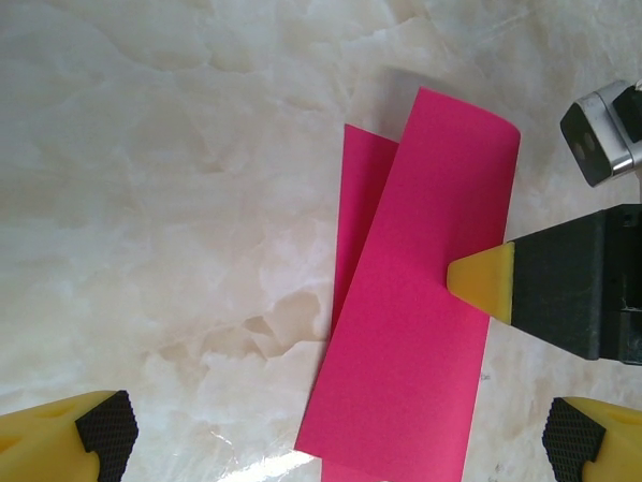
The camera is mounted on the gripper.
I need to move sideways to line up with the pink paper at x=392, y=403, and the move is 2.7 cm to the right.
The pink paper at x=392, y=403 lies ahead of the gripper tips, along the gripper axis, by 9.2 cm.
